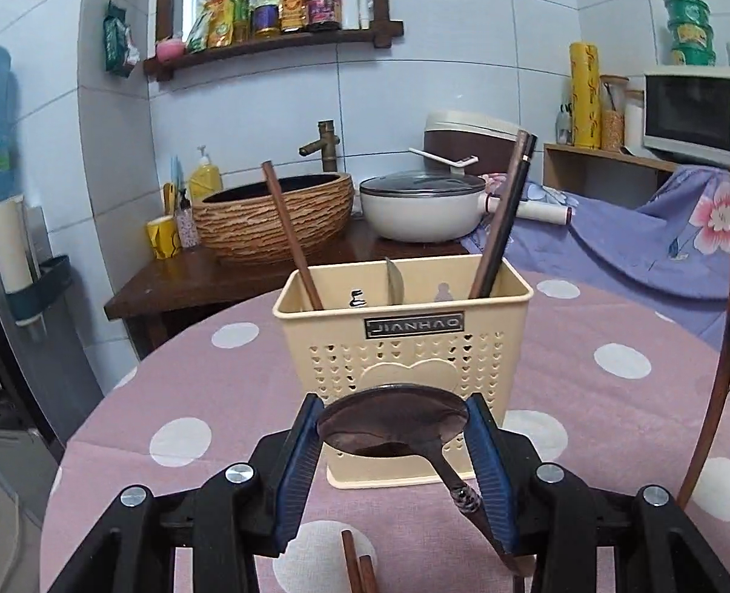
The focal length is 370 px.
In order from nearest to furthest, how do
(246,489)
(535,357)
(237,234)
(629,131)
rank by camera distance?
(246,489) < (535,357) < (237,234) < (629,131)

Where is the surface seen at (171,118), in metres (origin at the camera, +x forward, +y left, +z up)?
(0.934, 0.597, 0.541)

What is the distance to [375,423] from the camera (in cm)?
10.7

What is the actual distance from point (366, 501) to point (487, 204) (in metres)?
0.647

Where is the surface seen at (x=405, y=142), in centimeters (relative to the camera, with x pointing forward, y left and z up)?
(107.6, -11.9, 47.6)

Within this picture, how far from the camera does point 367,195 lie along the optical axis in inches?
29.97

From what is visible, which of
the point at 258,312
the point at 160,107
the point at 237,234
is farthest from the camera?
the point at 160,107

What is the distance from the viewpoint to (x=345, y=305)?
10.29 inches

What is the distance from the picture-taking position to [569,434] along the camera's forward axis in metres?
0.272

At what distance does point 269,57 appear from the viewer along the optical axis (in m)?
0.912

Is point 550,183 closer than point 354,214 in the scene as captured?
No

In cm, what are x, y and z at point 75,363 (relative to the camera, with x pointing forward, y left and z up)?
(71.4, 72.9, -15.8)

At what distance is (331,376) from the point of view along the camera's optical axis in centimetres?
21.0

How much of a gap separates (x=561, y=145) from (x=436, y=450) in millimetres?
1271

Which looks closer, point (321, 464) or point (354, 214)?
point (321, 464)

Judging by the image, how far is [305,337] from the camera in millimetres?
199

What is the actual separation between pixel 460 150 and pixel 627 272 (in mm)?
506

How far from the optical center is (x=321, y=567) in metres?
0.198

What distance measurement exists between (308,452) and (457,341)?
122 millimetres

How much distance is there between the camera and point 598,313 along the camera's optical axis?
447 mm

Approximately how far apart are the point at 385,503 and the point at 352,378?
110mm

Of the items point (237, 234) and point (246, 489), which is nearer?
point (246, 489)

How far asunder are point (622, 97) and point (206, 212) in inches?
46.85
